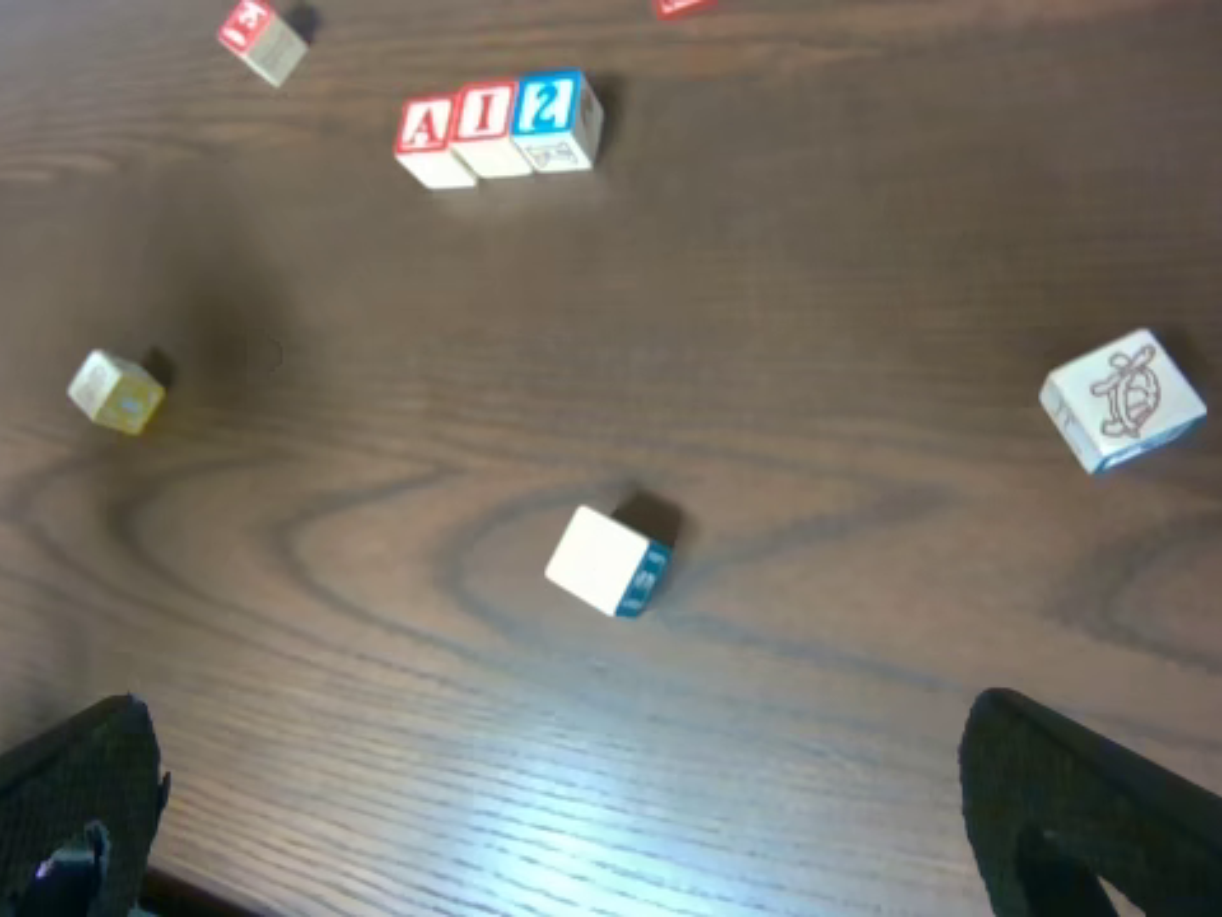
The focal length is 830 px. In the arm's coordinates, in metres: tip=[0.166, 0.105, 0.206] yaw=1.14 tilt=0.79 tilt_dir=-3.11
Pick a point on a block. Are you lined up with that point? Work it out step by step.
Block: pixel (1123, 406)
Spot straight below the gripper: (805, 705)
Gap right in the picture ≈ 0.102 m
Gap up in the picture ≈ 0.087 m
Picture right, in the arm's axes = (cos(yaw), sin(yaw)) = (cos(1.14), sin(1.14)) = (0.418, 0.909)
Picture up, in the arm's axes = (-sin(yaw), cos(yaw)) = (-0.909, 0.418)
Move = gap right · picture right + gap up · picture up = 0.102 · (0.418, 0.909) + 0.087 · (-0.909, 0.418) = (-0.036, 0.129) m
Target = tip + move = (0.166, 0.105) + (-0.036, 0.129) = (0.130, 0.234) m
Length of the move = √((-0.036)² + 0.129²) = 0.134 m
Lined up (within 0.02 m)? 0.134 ≥ 0.02, so no
